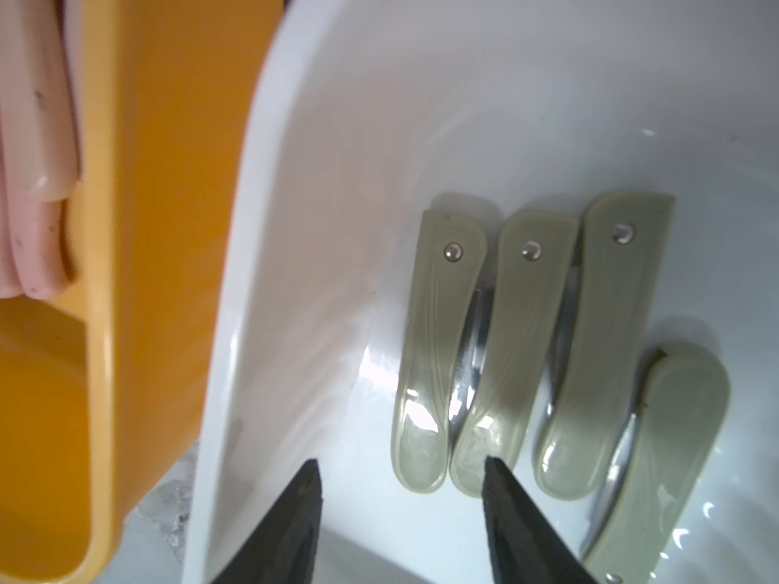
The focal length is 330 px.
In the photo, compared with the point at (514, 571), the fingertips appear higher.
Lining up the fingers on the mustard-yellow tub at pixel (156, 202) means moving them 48 millimetres left and 74 millimetres up.
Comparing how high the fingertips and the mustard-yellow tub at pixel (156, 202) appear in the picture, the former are lower.
